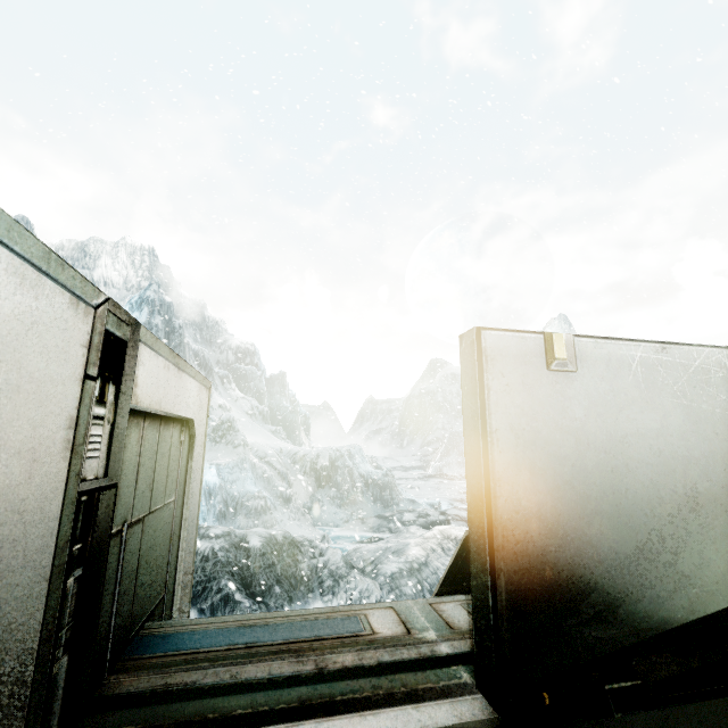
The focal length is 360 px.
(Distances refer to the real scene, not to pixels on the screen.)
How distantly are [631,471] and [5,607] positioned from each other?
6.53ft

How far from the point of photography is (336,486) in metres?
27.6

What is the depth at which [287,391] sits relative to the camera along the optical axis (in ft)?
160

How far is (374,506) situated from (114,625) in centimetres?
2807

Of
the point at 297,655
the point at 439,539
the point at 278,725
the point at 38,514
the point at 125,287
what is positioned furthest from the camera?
the point at 125,287

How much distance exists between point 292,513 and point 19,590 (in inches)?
928

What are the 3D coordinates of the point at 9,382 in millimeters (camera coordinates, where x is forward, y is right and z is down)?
(772, -751, 40)

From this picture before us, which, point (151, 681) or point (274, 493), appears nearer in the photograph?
point (151, 681)

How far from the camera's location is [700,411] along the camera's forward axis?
161 centimetres

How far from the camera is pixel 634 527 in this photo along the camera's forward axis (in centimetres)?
142

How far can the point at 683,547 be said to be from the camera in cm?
145

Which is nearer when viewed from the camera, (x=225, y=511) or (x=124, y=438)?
(x=124, y=438)

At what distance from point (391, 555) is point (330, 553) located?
364cm

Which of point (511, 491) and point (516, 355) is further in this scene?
point (516, 355)

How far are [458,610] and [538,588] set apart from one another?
0.82m

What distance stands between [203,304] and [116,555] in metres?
53.1

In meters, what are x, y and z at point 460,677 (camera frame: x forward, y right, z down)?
(1.37, 0.36, 1.18)

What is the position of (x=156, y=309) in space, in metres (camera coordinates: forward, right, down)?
(30.86, -17.60, -4.58)

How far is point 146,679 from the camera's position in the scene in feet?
4.42

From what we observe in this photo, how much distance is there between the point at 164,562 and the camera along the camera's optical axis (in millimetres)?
2000

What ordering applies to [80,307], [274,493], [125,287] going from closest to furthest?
[80,307], [274,493], [125,287]

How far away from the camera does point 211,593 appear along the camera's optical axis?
9992 millimetres

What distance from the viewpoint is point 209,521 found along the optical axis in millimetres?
18625
